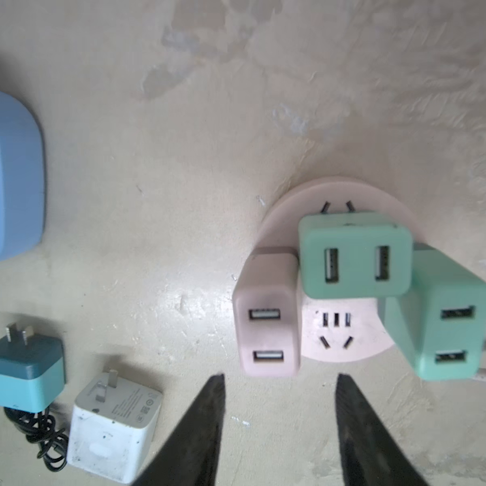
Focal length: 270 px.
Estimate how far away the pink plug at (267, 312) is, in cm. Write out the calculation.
True size ≈ 2.6 cm
Edges: (234, 314), (300, 311)
Size in the image = √((300 - 234)² + (314 - 311)²) = 66 px
Depth = focal length × true size / size in the image = 270 × 2.6 / 66 = 10.6 cm
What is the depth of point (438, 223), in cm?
16.7
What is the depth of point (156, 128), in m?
0.17
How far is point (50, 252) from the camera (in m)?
0.19
